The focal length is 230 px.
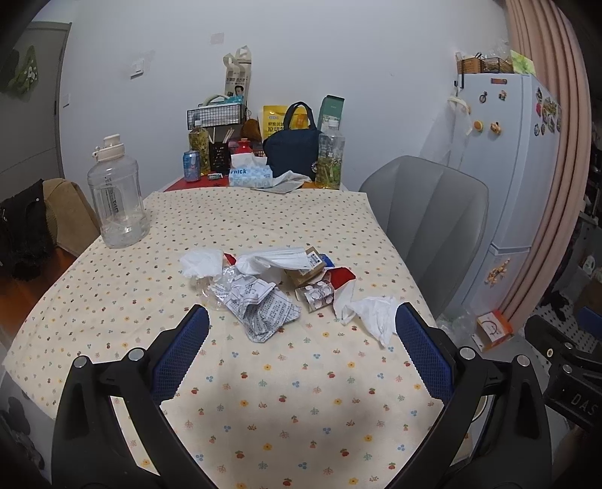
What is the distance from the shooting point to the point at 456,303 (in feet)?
3.519

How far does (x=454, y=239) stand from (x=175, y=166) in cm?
127.1

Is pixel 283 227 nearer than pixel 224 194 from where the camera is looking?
Yes

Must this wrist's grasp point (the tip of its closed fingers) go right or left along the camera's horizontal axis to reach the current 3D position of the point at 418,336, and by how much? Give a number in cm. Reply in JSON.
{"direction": "right", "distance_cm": 5.0}

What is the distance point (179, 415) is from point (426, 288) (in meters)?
0.693

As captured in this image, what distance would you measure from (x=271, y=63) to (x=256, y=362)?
1.172 meters

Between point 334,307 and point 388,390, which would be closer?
point 388,390

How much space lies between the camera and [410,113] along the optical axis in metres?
1.007

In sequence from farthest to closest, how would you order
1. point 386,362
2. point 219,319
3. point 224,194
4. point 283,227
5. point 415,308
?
point 224,194 → point 283,227 → point 415,308 → point 219,319 → point 386,362

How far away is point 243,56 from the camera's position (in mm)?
807

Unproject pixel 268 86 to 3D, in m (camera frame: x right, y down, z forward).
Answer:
(-0.157, -0.740, 0.923)

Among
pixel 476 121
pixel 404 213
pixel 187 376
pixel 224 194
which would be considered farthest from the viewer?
pixel 476 121

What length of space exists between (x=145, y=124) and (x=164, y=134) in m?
0.149

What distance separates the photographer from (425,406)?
0.549 ft

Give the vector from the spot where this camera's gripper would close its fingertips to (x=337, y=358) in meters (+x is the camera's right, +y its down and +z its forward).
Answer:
(0.040, 0.095, 0.099)

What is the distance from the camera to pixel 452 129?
98.9cm

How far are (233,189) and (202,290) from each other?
45.0 cm

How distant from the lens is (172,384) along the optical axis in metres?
0.064

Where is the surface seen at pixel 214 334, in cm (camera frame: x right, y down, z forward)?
(-10.3, 11.1, 24.6)

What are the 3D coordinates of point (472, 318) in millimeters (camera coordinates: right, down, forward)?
(797, 360, 813)

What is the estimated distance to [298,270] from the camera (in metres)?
0.294

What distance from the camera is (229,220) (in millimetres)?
497

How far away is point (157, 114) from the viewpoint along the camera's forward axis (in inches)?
35.53

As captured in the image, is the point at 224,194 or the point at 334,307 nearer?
the point at 334,307

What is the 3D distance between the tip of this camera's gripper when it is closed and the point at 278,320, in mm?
133

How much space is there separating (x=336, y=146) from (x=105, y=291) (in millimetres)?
715

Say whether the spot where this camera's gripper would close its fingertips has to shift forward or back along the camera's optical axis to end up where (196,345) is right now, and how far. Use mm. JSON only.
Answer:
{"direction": "back", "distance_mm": 40}
